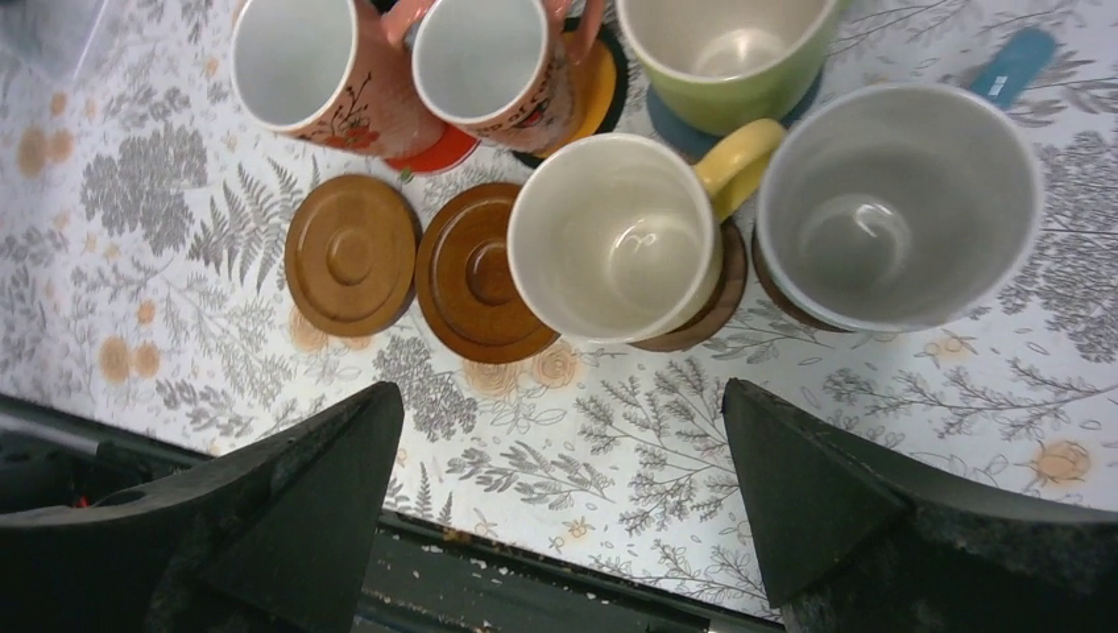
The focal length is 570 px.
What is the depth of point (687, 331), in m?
0.305
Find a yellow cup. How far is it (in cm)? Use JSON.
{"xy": [618, 210], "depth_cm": 28.6}
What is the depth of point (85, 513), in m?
0.063
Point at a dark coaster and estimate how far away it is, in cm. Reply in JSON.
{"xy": [603, 71], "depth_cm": 32.6}
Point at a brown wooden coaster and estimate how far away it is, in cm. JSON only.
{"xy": [483, 322], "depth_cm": 34.7}
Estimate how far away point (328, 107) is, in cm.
26.8
